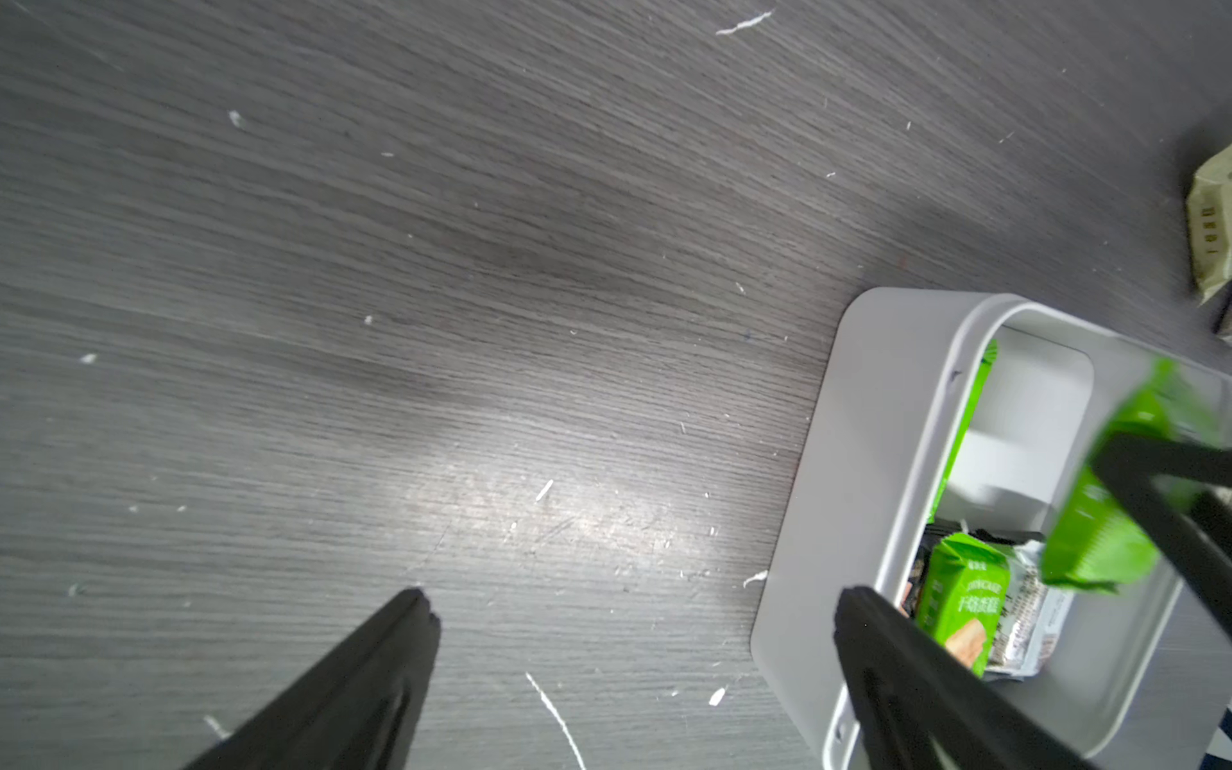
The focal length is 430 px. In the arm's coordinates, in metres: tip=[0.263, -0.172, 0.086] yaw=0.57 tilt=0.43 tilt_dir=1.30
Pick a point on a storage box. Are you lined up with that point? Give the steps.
Storage box: pixel (913, 338)
Spot straight below the gripper: (558, 482)
Offset right in the picture ≈ 0.121 m
Offset up in the picture ≈ 0.050 m
Picture right, in the arm's axes = (cos(yaw), sin(yaw)) = (cos(0.57), sin(0.57)) = (0.842, 0.540)
Picture up, in the arm's axes = (-sin(yaw), cos(yaw)) = (-0.540, 0.842)
Move = offset right × picture right + offset up × picture up = 0.121 × (0.842, 0.540) + 0.050 × (-0.540, 0.842) = (0.075, 0.107) m
Goal = tip + move = (0.263, -0.172) + (0.075, 0.107) = (0.338, -0.065) m
Distance to move = √(0.075² + 0.107²) = 0.131 m
Lined up (within 0.02 m)? 0.131 ≥ 0.02, so no
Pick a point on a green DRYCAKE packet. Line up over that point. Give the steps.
Green DRYCAKE packet: pixel (1101, 554)
Spot straight below the gripper: (558, 482)
Offset right in the picture ≈ 0.173 m
Offset up in the picture ≈ -0.019 m
Picture right, in the arm's axes = (cos(yaw), sin(yaw)) = (cos(0.57), sin(0.57)) = (0.842, 0.540)
Picture up, in the arm's axes = (-sin(yaw), cos(yaw)) = (-0.540, 0.842)
Move = offset right × picture right + offset up × picture up = 0.173 × (0.842, 0.540) + (-0.019) × (-0.540, 0.842) = (0.156, 0.077) m
Goal = tip + move = (0.263, -0.172) + (0.156, 0.077) = (0.419, -0.095) m
Distance to move = √(0.156² + 0.077²) = 0.174 m
Lined up before the move (within 0.02 m)? 0.174 ≥ 0.02, so no
